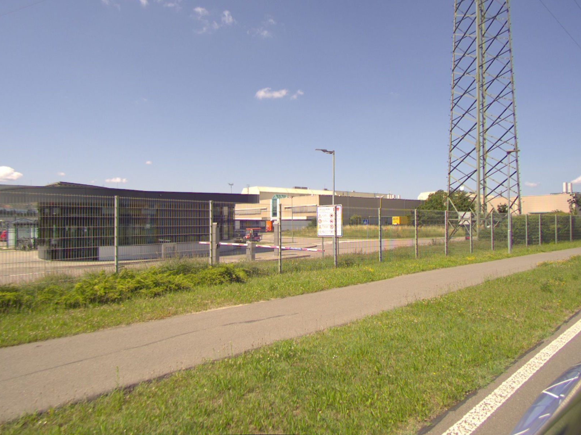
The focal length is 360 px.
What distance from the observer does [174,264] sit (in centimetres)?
873

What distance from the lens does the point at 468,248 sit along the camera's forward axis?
19458mm

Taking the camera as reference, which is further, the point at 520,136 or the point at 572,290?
the point at 520,136

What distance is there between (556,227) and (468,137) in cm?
902

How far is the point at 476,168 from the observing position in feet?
109

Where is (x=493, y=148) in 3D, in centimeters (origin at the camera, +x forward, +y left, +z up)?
(2931, -1572, 522)

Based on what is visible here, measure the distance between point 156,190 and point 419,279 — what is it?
1872 cm

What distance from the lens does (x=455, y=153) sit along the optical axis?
32037 millimetres

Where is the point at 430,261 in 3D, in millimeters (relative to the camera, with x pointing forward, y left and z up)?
(13262, -4931, -1493)

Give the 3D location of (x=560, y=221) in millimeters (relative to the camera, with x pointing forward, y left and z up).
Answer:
(26951, -18997, -285)

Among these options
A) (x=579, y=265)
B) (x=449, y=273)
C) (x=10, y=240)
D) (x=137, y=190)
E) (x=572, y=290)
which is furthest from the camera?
(x=137, y=190)

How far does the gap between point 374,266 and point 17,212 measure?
10.1 metres

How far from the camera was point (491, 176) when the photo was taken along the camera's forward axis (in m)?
33.0

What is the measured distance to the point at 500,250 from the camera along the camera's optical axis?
19.0 meters

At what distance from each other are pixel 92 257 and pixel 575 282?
23963mm

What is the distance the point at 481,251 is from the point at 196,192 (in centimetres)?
1835

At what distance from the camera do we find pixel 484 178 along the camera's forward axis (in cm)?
3332

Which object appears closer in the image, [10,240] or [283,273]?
[10,240]

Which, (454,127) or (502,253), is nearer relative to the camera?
(502,253)

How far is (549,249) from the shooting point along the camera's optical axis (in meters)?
21.0

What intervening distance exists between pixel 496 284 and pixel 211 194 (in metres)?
21.9

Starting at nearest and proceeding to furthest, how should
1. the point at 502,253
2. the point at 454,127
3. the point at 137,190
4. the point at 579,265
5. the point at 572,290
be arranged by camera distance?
the point at 572,290 < the point at 579,265 < the point at 502,253 < the point at 137,190 < the point at 454,127

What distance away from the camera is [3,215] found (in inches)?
234
